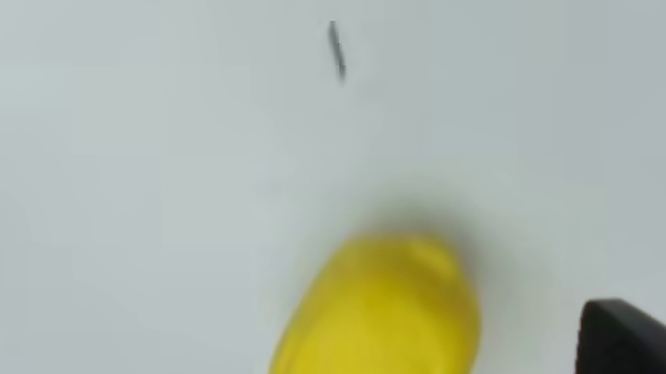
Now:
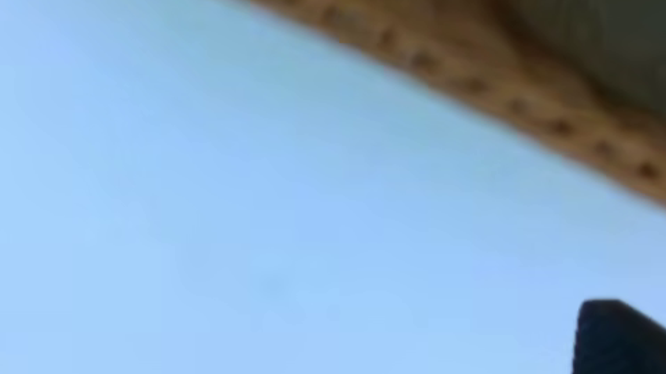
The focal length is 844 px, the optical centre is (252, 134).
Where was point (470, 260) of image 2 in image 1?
out of view
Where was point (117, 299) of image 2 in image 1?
out of view
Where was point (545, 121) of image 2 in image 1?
out of view
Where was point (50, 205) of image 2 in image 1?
out of view
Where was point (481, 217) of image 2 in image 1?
out of view
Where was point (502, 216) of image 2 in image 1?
out of view
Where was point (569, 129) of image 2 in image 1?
out of view
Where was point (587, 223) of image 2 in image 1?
out of view
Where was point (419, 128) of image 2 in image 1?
out of view
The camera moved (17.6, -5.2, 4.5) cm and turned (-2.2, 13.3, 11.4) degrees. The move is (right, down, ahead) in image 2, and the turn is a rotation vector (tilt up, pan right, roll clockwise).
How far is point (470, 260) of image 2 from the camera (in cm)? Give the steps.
Same point in image 1: out of view, so can't triangulate
Estimated depth ≈ 31.7 cm
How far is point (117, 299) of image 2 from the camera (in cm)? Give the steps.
Same point in image 1: out of view, so can't triangulate
Estimated depth ≈ 30.0 cm
